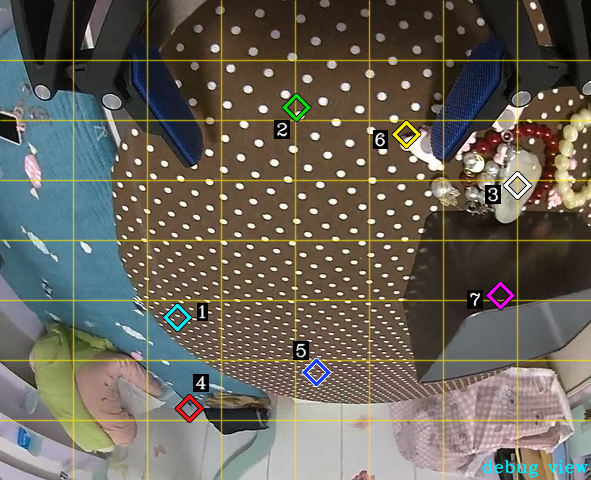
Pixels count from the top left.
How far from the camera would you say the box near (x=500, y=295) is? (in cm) The camera is separated from the box near (x=500, y=295) by 10.2 cm.
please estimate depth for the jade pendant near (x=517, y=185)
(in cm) The estimated depth of the jade pendant near (x=517, y=185) from the camera is 11.7 cm.
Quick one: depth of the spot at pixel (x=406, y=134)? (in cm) Along the camera's viewing axis, the spot at pixel (x=406, y=134) is 12.2 cm out.
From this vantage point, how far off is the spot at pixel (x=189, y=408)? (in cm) The depth of the spot at pixel (x=189, y=408) is 150.6 cm.
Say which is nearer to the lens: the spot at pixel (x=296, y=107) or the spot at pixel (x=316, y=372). In the comparison between the spot at pixel (x=296, y=107) and the spot at pixel (x=316, y=372), the closer to the camera is the spot at pixel (x=296, y=107).
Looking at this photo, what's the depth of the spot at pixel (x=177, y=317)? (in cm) The picture puts the spot at pixel (x=177, y=317) at a depth of 24.8 cm.
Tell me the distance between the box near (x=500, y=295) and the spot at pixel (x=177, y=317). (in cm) The 3D distance between the box near (x=500, y=295) and the spot at pixel (x=177, y=317) comes to 25.5 cm.
